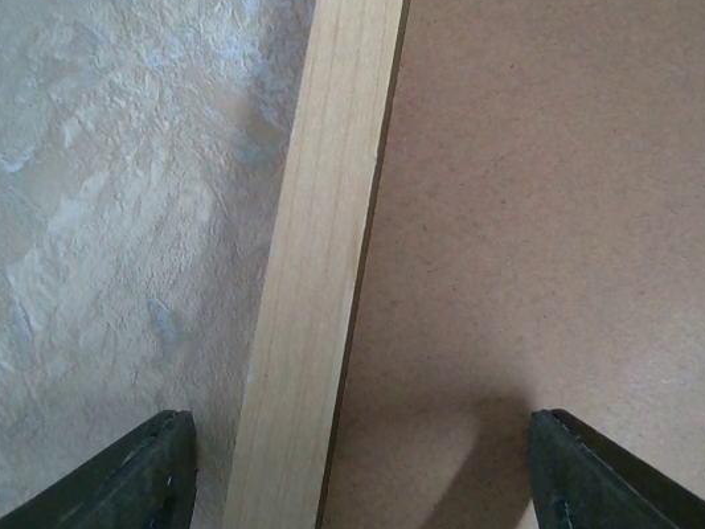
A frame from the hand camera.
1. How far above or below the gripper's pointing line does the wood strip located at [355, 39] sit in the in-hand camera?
6.8 cm up
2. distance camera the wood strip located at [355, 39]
8.5 cm
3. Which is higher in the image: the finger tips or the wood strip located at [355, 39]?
the wood strip located at [355, 39]
